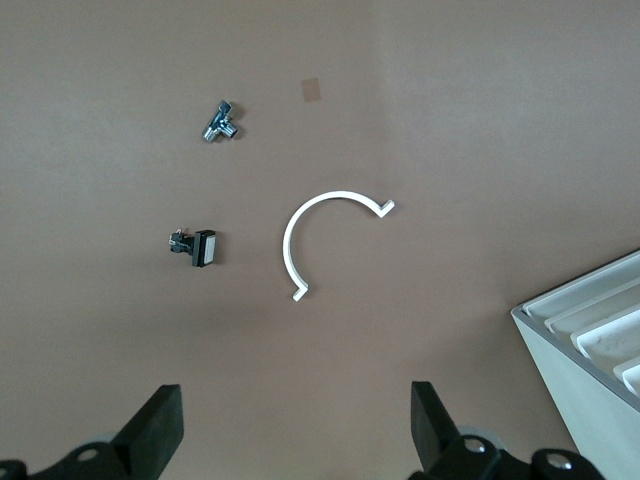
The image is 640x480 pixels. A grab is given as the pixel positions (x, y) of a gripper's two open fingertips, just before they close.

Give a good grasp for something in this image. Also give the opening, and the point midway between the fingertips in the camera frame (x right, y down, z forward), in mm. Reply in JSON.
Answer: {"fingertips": [[363, 214], [369, 188]], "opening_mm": 36, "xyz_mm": [61, -60, 547]}

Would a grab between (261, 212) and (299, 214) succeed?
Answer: No

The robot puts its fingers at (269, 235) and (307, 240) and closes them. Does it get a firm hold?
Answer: Yes

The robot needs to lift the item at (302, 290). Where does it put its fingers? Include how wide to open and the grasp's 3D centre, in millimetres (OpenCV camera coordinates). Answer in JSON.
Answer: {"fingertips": [[277, 240], [298, 245]], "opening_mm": 31, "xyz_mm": [-51, -2, 560]}

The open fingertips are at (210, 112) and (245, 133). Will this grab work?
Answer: Yes

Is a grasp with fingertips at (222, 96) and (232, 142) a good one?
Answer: Yes

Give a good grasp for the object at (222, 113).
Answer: [[208, 115], [242, 138]]

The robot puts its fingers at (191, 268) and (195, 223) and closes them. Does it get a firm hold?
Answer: Yes

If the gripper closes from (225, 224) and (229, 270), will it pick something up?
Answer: No

